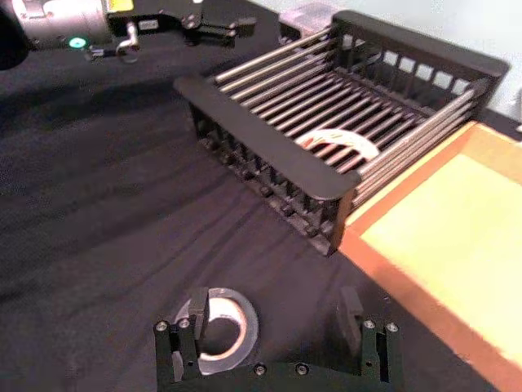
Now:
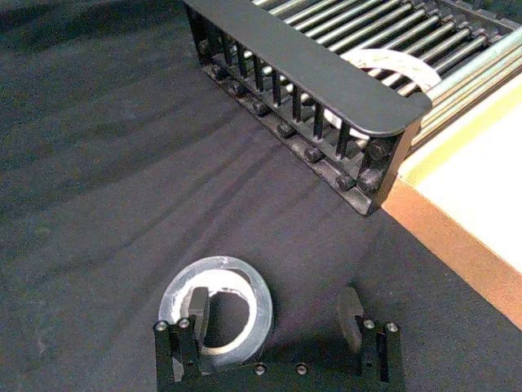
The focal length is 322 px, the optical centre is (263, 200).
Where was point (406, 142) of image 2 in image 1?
[346, 204]
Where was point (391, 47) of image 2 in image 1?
[344, 127]
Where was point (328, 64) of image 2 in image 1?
[289, 149]
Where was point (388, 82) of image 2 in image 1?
[340, 155]
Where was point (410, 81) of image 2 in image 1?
[357, 153]
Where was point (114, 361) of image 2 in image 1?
[134, 374]
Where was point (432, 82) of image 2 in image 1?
[372, 156]
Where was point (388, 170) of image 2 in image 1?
[337, 223]
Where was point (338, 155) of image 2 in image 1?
[305, 210]
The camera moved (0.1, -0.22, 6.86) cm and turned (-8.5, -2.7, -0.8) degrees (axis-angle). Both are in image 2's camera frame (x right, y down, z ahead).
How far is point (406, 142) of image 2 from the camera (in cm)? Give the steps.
Match in image 1: (346, 204)
Lens distortion: small
With the camera's turn undone = (346, 204) rotated by (8.5, 2.7, 0.8) degrees = (364, 157)
Shift in x = 364 - 406 = -42 px
Pixels from centre = 364 - 263 = 101 px
Depth = (focal length * move right - pixels from centre * move ahead) / shift = (322 * 0.1 - 101 * 6.86) / (-42) = (32.2 - 692.86) / (-42) = -660.66 / (-42) = 15.7 cm
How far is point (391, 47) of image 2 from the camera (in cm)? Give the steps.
Match in image 1: (344, 127)
Lens distortion: small
With the camera's turn undone = (344, 127) rotated by (8.5, 2.7, 0.8) degrees = (366, 75)
Shift in y = 75 - 47 = 28 px
Pixels from centre = 75 - 200 = -125 px
Depth = (focal length * move down - pixels from centre * move ahead) / shift = (322 * (-0.22) - (-125) * 6.86) / 28 = (-70.84 - (-857.5)) / 28 = 786.66 / 28 = 28.1 cm
